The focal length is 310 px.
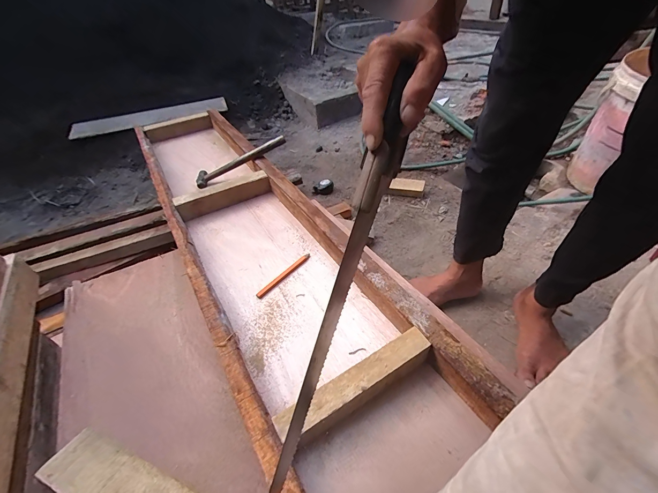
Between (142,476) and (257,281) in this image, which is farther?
(257,281)

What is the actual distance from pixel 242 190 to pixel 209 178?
0.157 m

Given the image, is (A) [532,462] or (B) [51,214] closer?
(A) [532,462]

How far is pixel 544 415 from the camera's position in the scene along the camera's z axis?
18.9 centimetres

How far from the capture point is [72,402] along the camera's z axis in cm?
47.2

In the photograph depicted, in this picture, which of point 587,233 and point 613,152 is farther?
point 613,152

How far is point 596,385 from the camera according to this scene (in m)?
0.168

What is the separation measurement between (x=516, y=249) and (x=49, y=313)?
4.287ft

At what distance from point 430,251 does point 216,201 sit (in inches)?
24.53

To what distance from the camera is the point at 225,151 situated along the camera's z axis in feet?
3.635

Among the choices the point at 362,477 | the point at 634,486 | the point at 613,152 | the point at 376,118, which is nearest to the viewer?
the point at 634,486

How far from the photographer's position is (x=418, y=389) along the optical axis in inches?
17.96

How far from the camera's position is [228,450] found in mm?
420

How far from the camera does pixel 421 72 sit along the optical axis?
26.9cm

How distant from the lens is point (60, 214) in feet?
4.053

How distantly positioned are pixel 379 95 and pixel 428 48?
0.065 metres

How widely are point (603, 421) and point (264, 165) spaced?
0.862 m

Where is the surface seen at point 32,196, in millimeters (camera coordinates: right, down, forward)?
(-1272, -215, 1315)

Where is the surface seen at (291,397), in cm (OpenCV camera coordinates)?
(-5.5, 22.4, 45.5)

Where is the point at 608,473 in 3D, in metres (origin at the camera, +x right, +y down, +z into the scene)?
(0.142, 0.116, 0.156)

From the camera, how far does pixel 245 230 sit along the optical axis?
29.72 inches

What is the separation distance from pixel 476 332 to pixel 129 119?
1.897 m

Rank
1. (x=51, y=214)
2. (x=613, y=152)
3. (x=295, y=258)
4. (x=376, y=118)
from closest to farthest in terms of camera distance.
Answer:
(x=376, y=118), (x=295, y=258), (x=613, y=152), (x=51, y=214)
